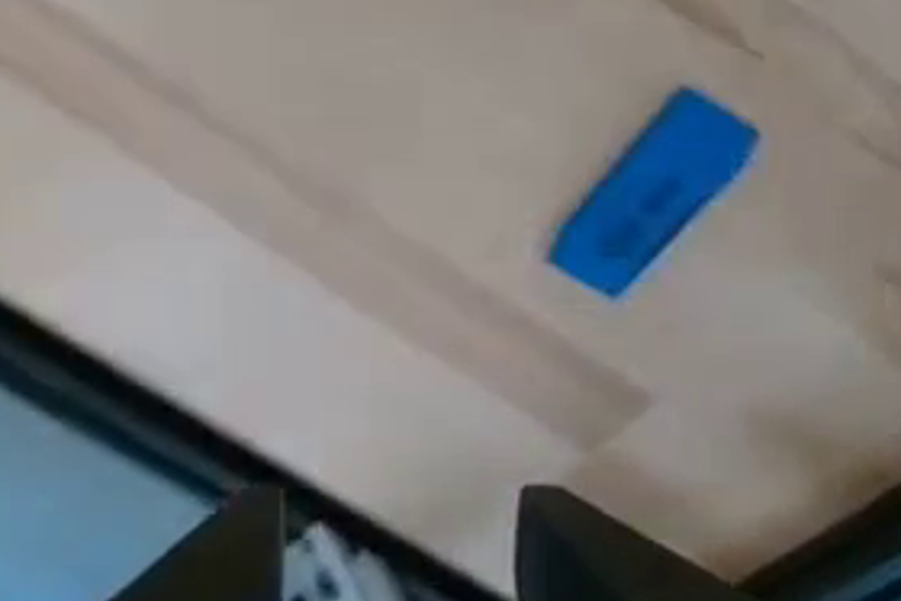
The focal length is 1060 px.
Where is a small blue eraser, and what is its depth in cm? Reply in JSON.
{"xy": [687, 155], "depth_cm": 22.7}
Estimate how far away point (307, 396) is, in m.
0.299
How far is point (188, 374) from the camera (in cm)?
30.5
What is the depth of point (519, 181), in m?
0.242
